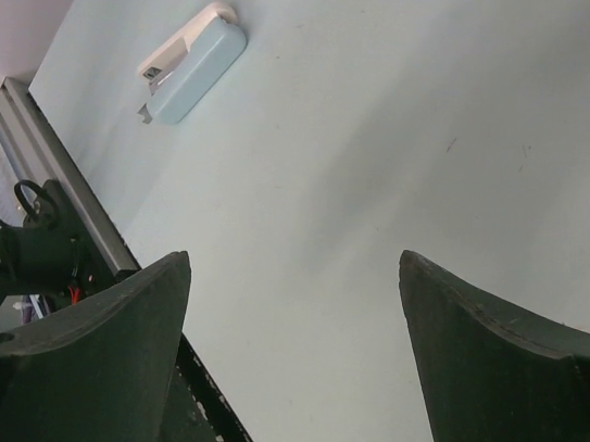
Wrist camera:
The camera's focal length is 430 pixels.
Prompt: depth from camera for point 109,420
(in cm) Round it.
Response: I'd estimate 9 cm.

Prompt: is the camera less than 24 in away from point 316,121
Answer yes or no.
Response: yes

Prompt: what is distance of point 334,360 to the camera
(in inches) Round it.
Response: About 11 in.

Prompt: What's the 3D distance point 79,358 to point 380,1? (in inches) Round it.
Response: My estimate is 11 in.

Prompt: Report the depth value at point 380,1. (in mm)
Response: Around 286 mm.

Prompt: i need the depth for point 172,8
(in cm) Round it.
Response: It's 40 cm away.

